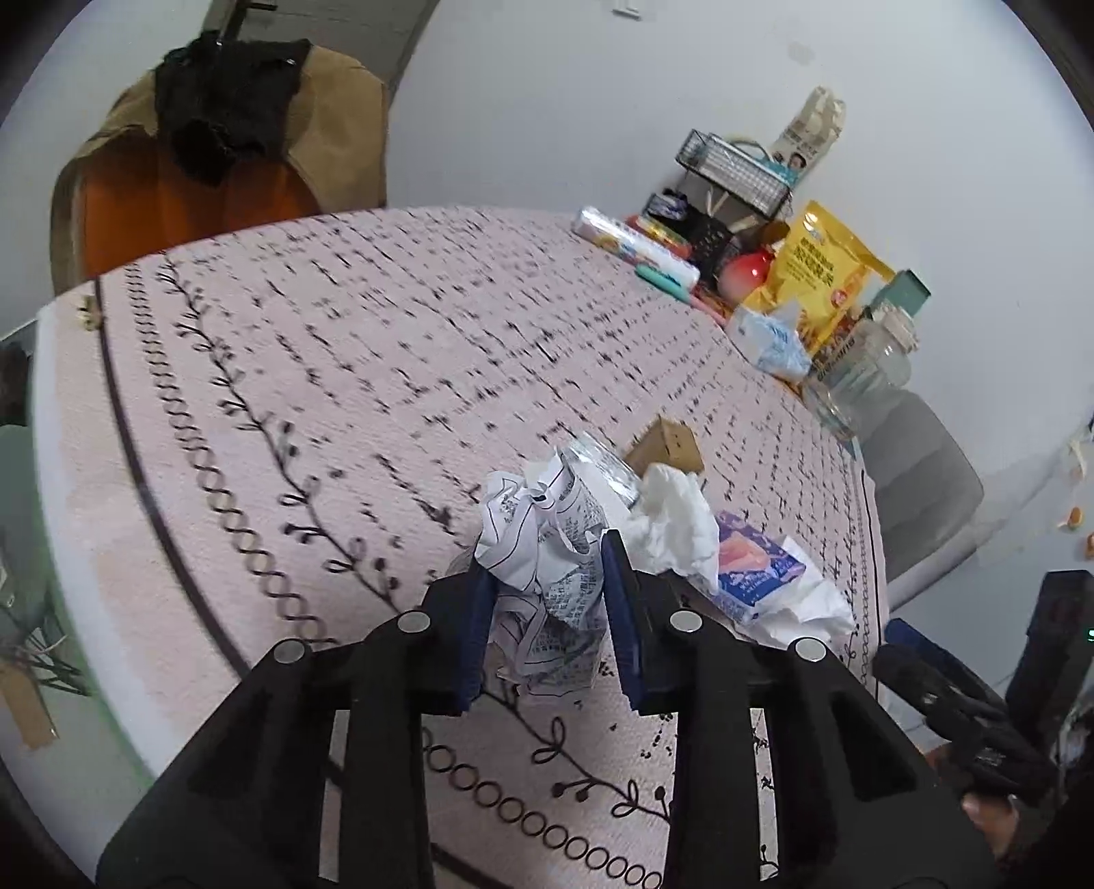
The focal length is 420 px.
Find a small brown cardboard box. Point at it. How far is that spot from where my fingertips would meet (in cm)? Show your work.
Where the fingertips would meet: pixel (545, 547), depth ≈ 13.1 cm
Small brown cardboard box: pixel (666, 442), depth ≈ 21.7 cm
Ahead = object depth - fingertip depth = 21.7 - 13.1 = 8.6 cm
Right of the fingertips ≈ 6.4 cm
Down from the fingertips ≈ -3.2 cm
Straight-line distance = sqrt(ahead^2 + right^2 + down^2) = sqrt(8.6^2 + 6.4^2 + (-3.2)^2) = 11.2 cm
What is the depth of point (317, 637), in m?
0.121
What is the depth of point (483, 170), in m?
1.176
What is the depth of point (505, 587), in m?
0.106
